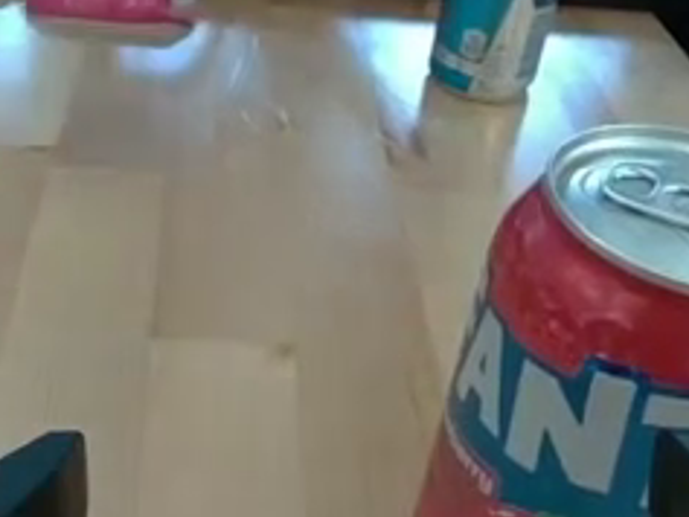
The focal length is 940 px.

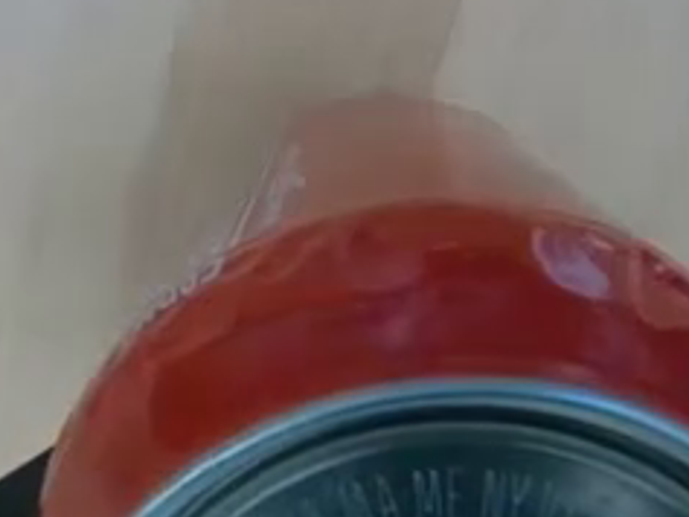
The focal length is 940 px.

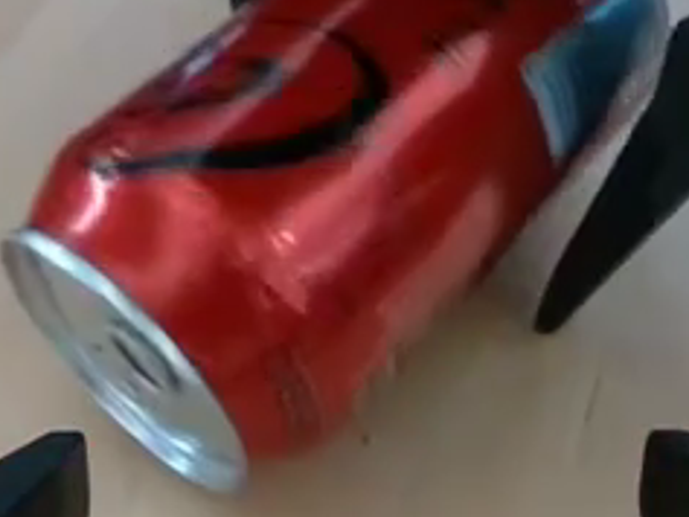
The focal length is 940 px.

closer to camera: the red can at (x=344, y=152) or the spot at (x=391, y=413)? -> red can at (x=344, y=152)
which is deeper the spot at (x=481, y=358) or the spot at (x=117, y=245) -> spot at (x=481, y=358)
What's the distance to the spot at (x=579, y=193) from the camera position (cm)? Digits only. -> 21.4
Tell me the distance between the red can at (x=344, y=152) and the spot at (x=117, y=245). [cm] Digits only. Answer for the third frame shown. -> 3.4
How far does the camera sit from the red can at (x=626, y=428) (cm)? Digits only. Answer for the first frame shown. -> 16.8
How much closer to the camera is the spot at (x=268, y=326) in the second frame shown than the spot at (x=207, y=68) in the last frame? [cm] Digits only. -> 7.6
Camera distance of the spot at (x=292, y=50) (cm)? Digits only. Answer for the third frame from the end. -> 48.3
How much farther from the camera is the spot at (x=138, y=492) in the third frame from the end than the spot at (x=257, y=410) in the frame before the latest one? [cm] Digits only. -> 19.5
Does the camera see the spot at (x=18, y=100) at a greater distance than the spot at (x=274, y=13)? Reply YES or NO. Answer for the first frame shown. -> NO
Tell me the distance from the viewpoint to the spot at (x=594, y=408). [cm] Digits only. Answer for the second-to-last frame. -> 6.0
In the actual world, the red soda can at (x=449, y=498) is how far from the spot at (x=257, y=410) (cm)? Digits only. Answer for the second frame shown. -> 1.4
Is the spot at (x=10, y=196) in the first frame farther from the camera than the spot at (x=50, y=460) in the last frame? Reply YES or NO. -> YES
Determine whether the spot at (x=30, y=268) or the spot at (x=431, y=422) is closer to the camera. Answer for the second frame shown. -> spot at (x=431, y=422)
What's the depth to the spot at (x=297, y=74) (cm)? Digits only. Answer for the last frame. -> 13.8
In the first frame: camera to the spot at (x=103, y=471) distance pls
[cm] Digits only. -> 25.9
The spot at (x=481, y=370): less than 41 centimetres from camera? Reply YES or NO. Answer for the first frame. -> YES
